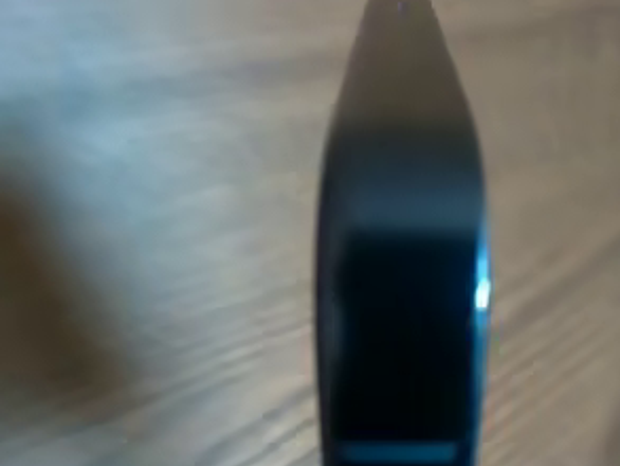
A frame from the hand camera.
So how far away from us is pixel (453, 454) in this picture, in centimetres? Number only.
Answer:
4.5
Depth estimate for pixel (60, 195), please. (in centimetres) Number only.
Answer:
19.1
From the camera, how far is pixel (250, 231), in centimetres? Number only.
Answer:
21.8
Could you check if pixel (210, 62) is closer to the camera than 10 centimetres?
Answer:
No.
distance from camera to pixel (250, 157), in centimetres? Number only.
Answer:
21.7
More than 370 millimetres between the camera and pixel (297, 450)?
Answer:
No.
